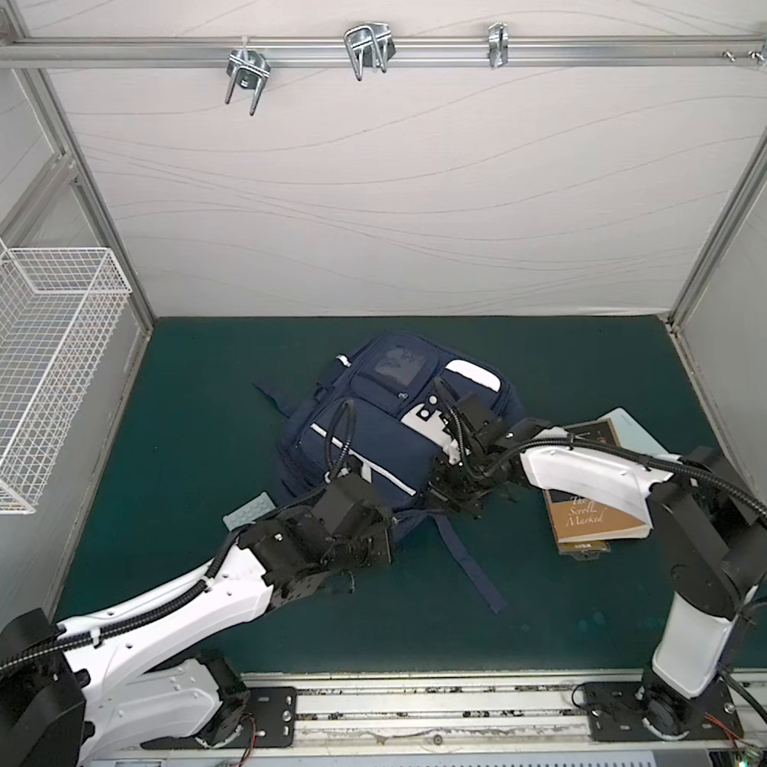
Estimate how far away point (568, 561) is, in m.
0.891
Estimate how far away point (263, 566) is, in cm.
55.6
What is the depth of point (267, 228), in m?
1.078
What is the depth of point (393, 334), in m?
1.147
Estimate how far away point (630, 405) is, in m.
1.097
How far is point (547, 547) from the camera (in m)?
0.911
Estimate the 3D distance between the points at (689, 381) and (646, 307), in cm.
21.1
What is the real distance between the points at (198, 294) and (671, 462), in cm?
101.3
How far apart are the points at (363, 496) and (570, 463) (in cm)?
23.2
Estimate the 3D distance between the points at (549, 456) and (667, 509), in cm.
16.2
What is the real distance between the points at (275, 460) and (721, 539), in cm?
67.4
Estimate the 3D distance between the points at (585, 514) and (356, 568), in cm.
41.5
